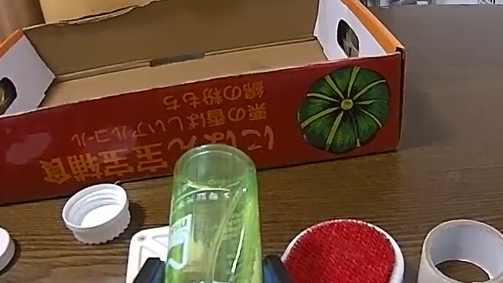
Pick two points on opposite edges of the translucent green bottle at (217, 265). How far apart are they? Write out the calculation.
True span ≈ 2.7 cm
Endpoints: (166, 264), (261, 266)
Apparent span = √((261 - 166)² + (266 - 264)²) = 95 px
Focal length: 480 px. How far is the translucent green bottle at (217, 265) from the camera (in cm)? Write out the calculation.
Depth = focal length × true span / apparent span = 480 × 2.7 / 95 = 13.6 cm
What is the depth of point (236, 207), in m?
0.146
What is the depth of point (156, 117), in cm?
28.9
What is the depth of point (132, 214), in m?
0.298
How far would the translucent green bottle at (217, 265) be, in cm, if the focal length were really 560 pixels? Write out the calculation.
Depth = focal length × true span / apparent span = 560 × 2.7 / 95 = 15.9 cm
